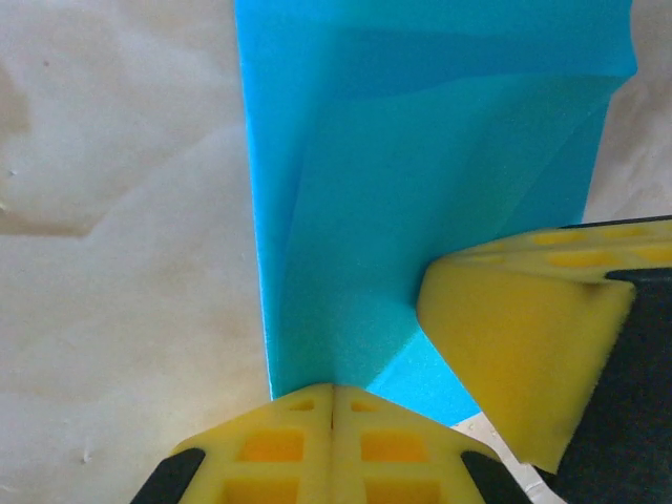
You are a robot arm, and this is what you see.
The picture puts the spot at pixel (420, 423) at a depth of 0.072 m.
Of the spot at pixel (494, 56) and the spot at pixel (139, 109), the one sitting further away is the spot at pixel (494, 56).
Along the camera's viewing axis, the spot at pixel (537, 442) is 0.065 m out.
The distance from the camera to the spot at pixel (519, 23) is 0.084 m.
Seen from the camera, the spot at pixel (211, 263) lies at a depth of 0.070 m.
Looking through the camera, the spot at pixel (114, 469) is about 0.074 m away.
